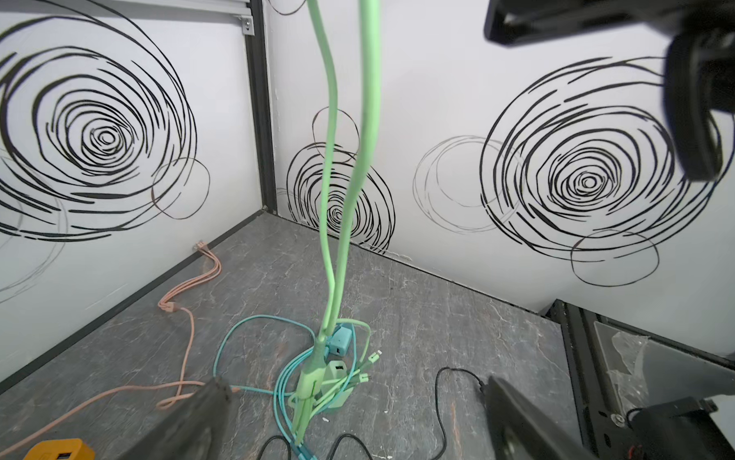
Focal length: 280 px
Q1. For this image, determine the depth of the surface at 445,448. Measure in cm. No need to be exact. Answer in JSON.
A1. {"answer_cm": 35}

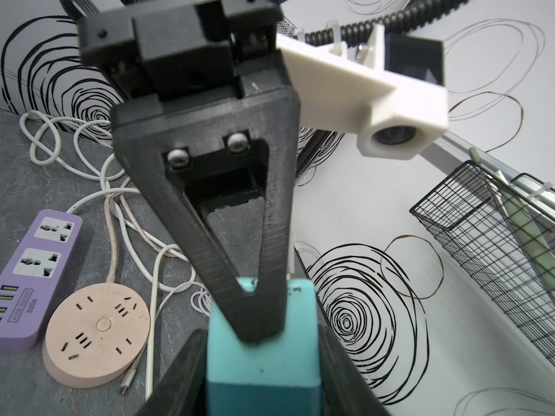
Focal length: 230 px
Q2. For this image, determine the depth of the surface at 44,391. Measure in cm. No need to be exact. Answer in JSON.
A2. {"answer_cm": 21}

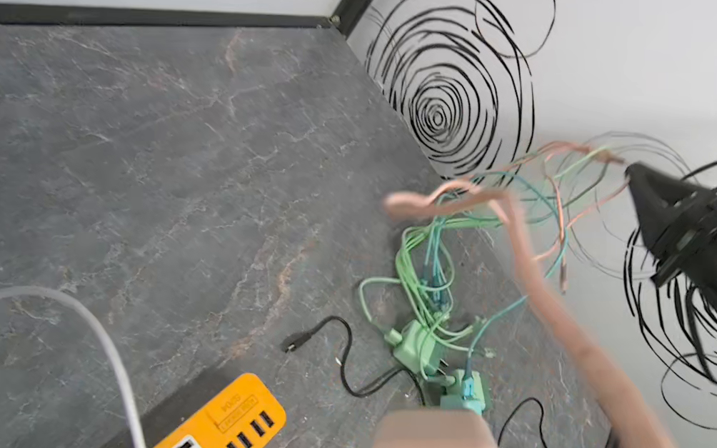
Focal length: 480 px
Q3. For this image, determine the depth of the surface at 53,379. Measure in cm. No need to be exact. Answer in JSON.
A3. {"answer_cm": 35}

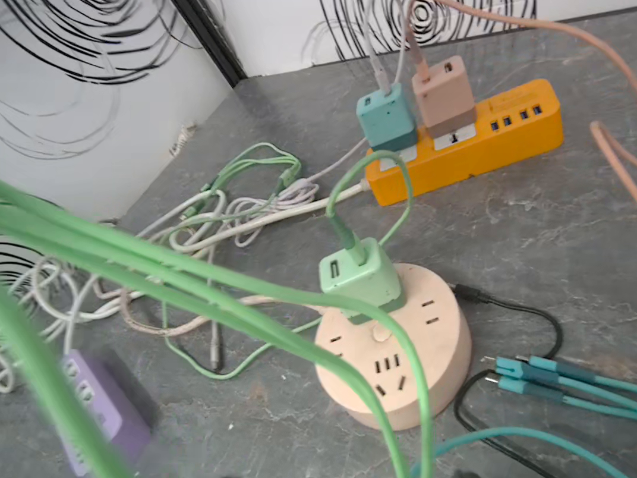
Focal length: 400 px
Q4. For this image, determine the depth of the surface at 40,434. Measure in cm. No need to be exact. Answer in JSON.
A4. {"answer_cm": 43}

